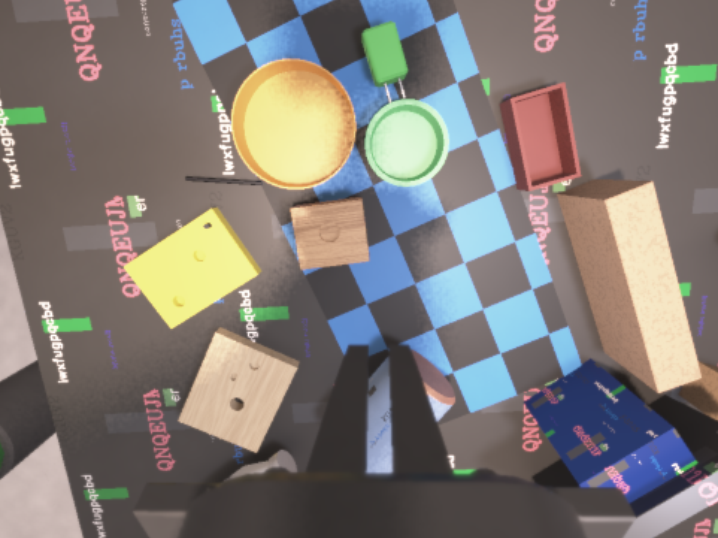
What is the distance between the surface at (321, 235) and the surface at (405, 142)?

12 centimetres

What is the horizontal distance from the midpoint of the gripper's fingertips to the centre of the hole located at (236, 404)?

23 centimetres

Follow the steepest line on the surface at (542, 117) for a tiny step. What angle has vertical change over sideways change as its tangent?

0°

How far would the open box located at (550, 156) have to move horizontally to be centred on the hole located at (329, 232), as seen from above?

20 centimetres

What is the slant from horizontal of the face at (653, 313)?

0°

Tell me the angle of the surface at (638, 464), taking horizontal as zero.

0°

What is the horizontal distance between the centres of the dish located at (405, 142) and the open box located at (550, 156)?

12 centimetres

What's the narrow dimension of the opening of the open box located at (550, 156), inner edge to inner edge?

4 centimetres

